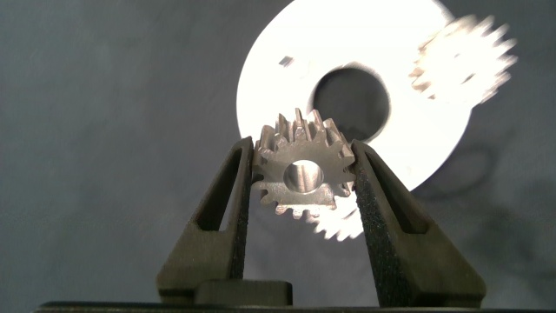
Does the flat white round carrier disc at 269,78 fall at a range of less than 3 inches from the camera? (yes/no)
no
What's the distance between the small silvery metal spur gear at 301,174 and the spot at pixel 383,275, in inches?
2
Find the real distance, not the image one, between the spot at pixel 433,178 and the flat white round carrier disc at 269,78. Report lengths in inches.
5
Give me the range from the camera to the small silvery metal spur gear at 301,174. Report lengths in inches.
5
